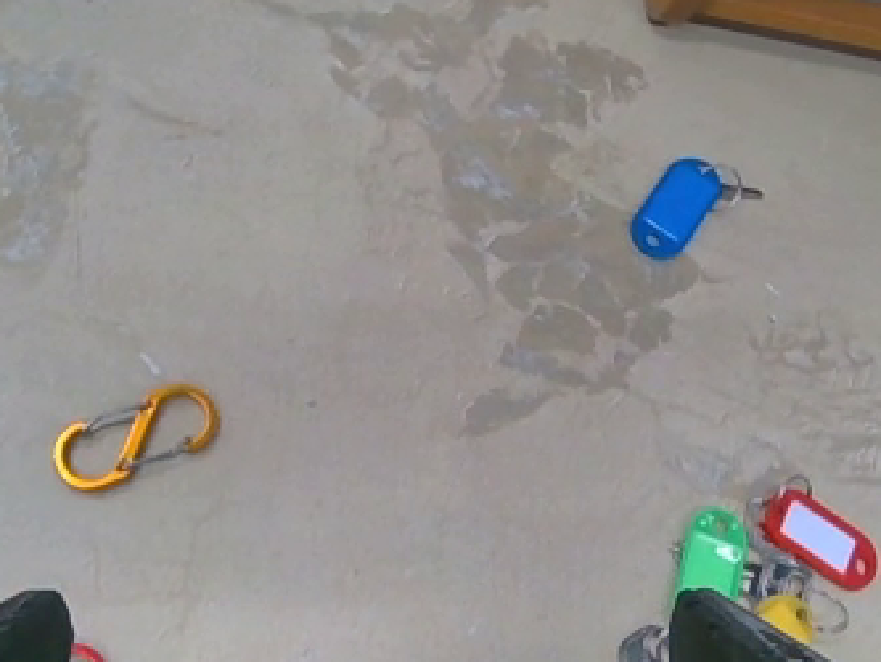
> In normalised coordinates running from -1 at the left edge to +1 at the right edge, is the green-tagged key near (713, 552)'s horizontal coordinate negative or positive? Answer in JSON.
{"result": "positive"}
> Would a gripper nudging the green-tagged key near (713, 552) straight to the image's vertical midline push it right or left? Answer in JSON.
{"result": "left"}
